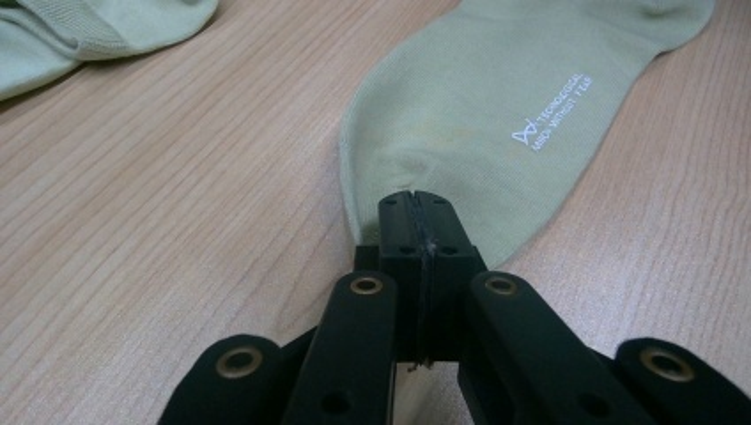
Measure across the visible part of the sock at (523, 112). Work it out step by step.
Physical span ≈ 7.9 cm
Edges: (421, 31), (586, 163)
Span in the image = sqrt((586 - 421)^2 + (163 - 31)^2) = 211 px
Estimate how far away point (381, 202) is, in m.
0.10
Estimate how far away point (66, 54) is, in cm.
15.0
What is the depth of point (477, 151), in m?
0.12
